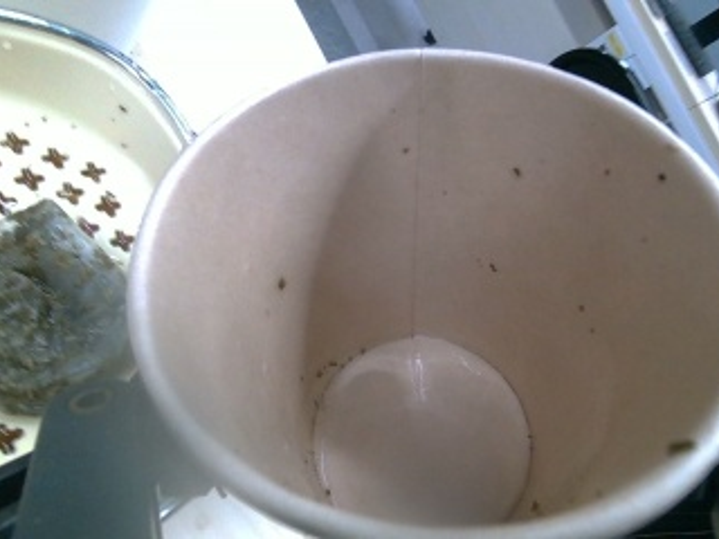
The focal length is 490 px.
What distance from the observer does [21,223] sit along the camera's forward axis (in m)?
0.14

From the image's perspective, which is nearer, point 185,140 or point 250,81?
point 185,140

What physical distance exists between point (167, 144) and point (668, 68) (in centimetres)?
143.4

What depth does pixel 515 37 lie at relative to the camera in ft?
4.64

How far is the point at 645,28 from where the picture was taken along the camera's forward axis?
3.986 feet

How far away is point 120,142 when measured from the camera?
0.16 meters

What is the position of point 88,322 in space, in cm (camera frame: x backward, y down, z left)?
(-14.2, 1.5, 7.8)

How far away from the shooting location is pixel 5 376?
12.6 centimetres

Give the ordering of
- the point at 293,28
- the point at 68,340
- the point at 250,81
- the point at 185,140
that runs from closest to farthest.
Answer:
the point at 68,340 → the point at 185,140 → the point at 250,81 → the point at 293,28

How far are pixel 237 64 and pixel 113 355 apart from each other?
28.6 cm

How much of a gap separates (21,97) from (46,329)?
7.3 cm

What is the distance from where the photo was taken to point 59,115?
0.16 meters

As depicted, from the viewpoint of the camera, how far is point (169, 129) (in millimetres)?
157

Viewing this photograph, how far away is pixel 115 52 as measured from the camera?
0.496ft

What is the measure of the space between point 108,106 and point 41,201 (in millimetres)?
36

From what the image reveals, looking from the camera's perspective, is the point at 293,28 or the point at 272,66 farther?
the point at 293,28

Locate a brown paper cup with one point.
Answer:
(452, 293)

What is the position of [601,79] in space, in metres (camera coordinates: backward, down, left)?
(-0.731, -0.288, -0.367)
